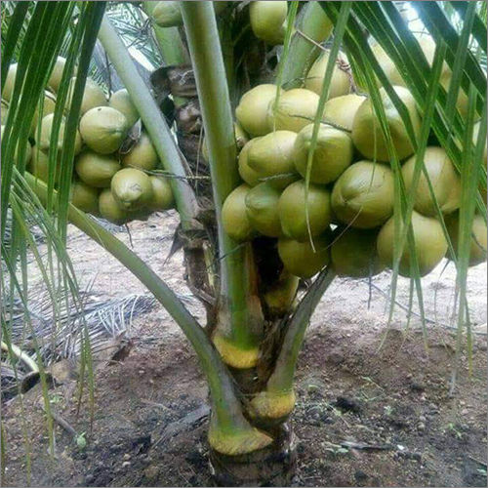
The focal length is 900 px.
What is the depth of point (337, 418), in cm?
395.9
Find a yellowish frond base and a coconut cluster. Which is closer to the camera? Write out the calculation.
Yellowish frond base: pixel (238, 440), depth ≈ 320.8 cm
Coconut cluster: pixel (338, 180), depth ≈ 232.9 cm
Depths: 232.9 < 320.8
Closer to the camera: coconut cluster
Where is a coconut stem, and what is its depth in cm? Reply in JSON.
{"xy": [179, 313], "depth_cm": 302.7}
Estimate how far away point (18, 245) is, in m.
2.520
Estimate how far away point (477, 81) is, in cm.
191.9
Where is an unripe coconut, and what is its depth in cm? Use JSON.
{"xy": [395, 125], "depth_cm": 223.7}
